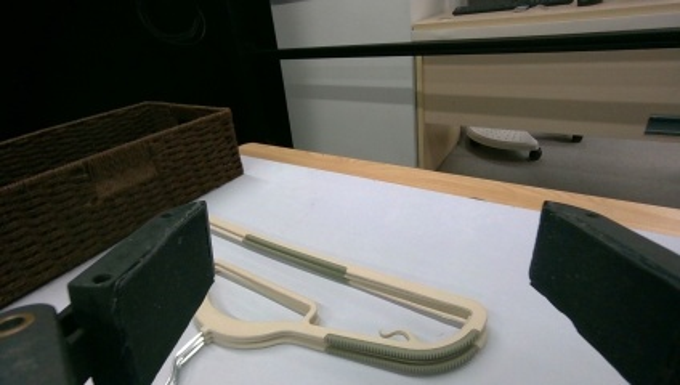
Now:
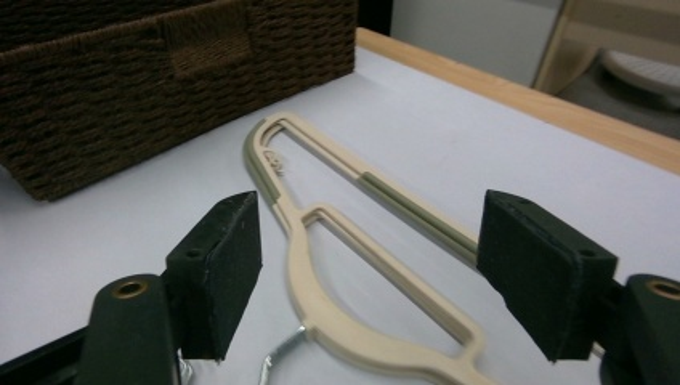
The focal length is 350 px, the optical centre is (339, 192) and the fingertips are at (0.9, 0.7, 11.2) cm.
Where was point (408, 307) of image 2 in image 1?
[273, 305]
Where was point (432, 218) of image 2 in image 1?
[292, 252]
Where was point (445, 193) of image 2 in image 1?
[304, 236]
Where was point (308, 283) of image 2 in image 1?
[205, 308]
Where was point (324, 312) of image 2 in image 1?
[215, 319]
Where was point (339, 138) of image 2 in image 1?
[230, 219]
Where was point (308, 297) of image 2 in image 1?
[204, 314]
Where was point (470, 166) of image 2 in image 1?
[322, 216]
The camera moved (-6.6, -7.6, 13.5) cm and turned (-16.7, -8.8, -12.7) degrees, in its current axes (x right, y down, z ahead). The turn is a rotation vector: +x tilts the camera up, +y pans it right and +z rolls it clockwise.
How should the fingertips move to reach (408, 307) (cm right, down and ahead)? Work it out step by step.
In image 1: (273, 305)
Lens distortion: small
Without the rotation = (273, 305) rotated by (16.7, 8.8, 12.7) degrees = (318, 189)
Parallax in y = 189 - 307 = -118 px
Pixels from centre = 189 - 192 = -3 px
Depth = (focal length * move down - pixels from centre * move ahead) / parallax = (350 * (-7.6) - (-3) * 13.5) / (-118) = (-2660 - (-40.5)) / (-118) = -2619.5 / (-118) = 22.2 cm
Right of the camera = (x - centre x) * depth / focal length = (408 - 339) * 22.2 / 350 = 4.4 cm
Down from the camera = (y - centre y) * depth / focal length = (307 - 192) * 22.2 / 350 = 7.3 cm
Offset = (right, down, depth) - fingertips = (4.4, 7.3, 22.2) - (0.9, 0.7, 11.2) = (3.5, 6.6, 11.0) cm
Would closing now pinch that exact spot? no
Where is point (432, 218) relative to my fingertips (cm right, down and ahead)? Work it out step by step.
In image 1: (292, 252)
Lens distortion: small
Without the rotation = (292, 252) rotated by (16.7, 8.8, 12.7) degrees = (345, 144)
Parallax in x = 345 - 432 = -87 px
Pixels from centre = 345 - 339 = 6 px
Depth = (focal length * move right - pixels from centre * move ahead) / parallax = (350 * (-6.6) - 6 * 13.5) / (-87) = (-2310 - 81) / (-87) = -2391 / (-87) = 27.5 cm
Right of the camera = (x - centre x) * depth / focal length = (432 - 339) * 27.5 / 350 = 7.3 cm
Down from the camera = (y - centre y) * depth / focal length = (218 - 192) * 27.5 / 350 = 2.0 cm
Offset = (right, down, depth) - fingertips = (7.3, 2.0, 27.5) - (0.9, 0.7, 11.2) = (6.4, 1.3, 16.3) cm
Would closing now pinch that exact spot? no
